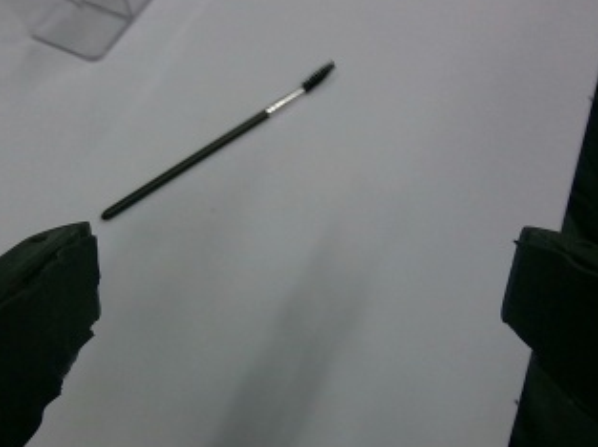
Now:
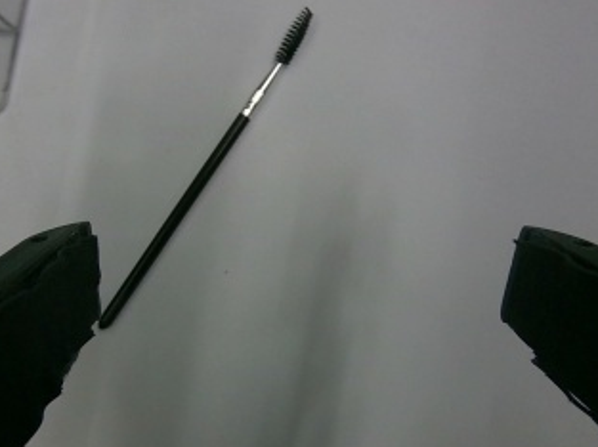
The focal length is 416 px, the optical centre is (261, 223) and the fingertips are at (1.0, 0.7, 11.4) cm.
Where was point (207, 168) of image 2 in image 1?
[224, 138]
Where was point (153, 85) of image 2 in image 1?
[210, 75]
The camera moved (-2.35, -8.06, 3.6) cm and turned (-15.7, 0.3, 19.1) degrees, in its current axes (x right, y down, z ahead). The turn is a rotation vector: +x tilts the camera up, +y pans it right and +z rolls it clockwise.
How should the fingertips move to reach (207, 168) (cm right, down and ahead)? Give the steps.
Match in image 1: (224, 138)
Lens distortion: small
With the camera's turn undone = (224, 138) rotated by (15.7, -0.3, -19.1) degrees = (170, 31)
Shift in y = 31 - 168 = -137 px
Pixels from centre = 31 - 223 = -192 px
Depth = (focal length · move down - pixels from centre · move ahead) / shift = (416 · (-8.06) - (-192) · 3.6) / (-137) = (-3352.96 - (-691.2)) / (-137) = -2661.76 / (-137) = 19.4 cm
Right of the camera = (x - centre x) · depth / focal length = (207 - 261) · 19.4 / 416 = -2.5 cm
Down from the camera = (y - centre y) · depth / focal length = (168 - 223) · 19.4 / 416 = -2.6 cm
From the fingertips = (right, down, depth) - fingertips = (-2.5, -2.6, 19.4) - (1.0, 0.7, 11.4) = (-3.5, -3.3, 8.0) cm
Would closing now pinch that exact spot? no
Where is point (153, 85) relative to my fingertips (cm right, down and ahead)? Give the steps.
Match in image 1: (210, 75)
Lens distortion: small
With the camera's turn undone = (210, 75) rotated by (15.7, -0.3, -19.1) degrees = (127, -38)
Shift in y = -38 - 85 = -123 px
Pixels from centre = -38 - 223 = -261 px
Depth = (focal length · move down - pixels from centre · move ahead) / shift = (416 · (-8.06) - (-261) · 3.6) / (-123) = (-3352.96 - (-939.6)) / (-123) = -2413.36 / (-123) = 19.6 cm
Right of the camera = (x - centre x) · depth / focal length = (153 - 261) · 19.6 / 416 = -5.1 cm
Down from the camera = (y - centre y) · depth / focal length = (85 - 223) · 19.6 / 416 = -6.5 cm
From the fingertips = (right, down, depth) - fingertips = (-5.1, -6.5, 19.6) - (1.0, 0.7, 11.4) = (-6.1, -7.2, 8.2) cm
Would closing now pinch that exact spot? no
